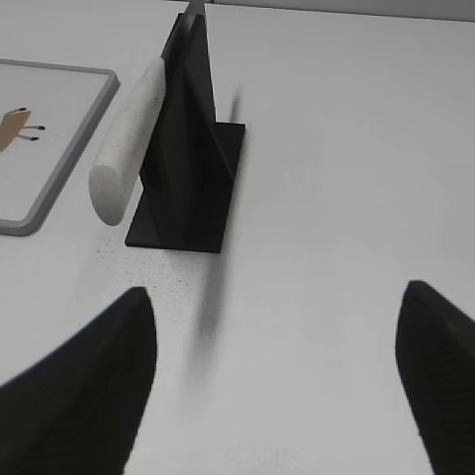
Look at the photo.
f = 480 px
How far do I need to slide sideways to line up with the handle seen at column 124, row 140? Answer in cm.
8.1 left
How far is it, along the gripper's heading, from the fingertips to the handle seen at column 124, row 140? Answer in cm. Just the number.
15.9
